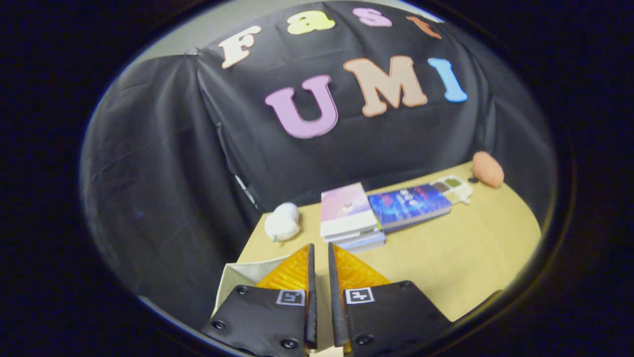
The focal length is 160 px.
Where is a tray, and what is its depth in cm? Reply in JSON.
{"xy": [453, 188], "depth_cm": 50.1}
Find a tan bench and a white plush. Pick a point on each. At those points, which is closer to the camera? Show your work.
Tan bench: pixel (446, 253), depth ≈ 31.1 cm
White plush: pixel (282, 222), depth ≈ 54.0 cm
Comparison: 31.1 < 54.0
Closer: tan bench
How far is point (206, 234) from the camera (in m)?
0.552
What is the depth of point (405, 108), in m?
0.599
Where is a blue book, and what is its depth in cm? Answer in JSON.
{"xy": [408, 205], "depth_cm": 47.2}
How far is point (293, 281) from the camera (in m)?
0.083
